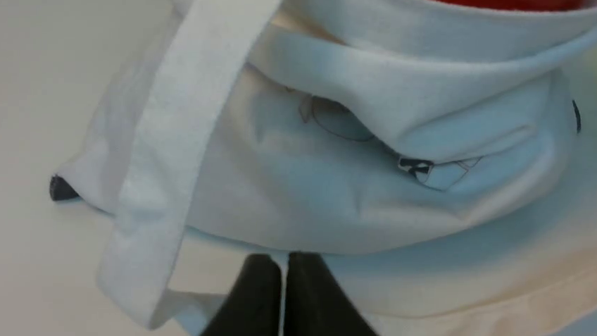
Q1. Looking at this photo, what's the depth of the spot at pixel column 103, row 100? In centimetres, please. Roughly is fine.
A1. 31

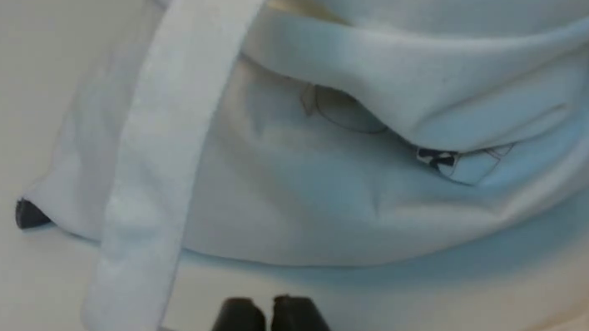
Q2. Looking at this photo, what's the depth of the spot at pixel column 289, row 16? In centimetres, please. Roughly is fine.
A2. 21

